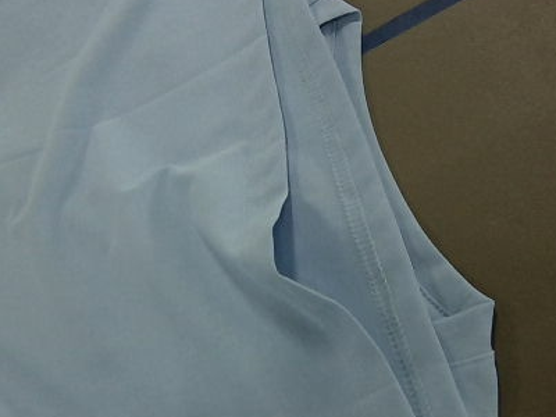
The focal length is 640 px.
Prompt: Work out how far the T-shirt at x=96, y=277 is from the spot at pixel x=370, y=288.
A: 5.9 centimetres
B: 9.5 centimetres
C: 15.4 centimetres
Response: C

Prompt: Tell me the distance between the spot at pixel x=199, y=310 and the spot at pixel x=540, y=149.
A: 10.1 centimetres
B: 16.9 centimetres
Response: B

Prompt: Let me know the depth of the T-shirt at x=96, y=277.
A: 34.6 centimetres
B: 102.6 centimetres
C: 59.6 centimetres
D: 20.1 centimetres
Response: A

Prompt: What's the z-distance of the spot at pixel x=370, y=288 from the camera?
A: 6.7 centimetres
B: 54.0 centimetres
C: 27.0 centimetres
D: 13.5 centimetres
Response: C

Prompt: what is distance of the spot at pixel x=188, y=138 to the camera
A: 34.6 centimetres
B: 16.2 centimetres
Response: A

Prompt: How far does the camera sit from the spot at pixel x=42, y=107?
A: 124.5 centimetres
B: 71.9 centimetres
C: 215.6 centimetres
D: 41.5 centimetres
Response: D

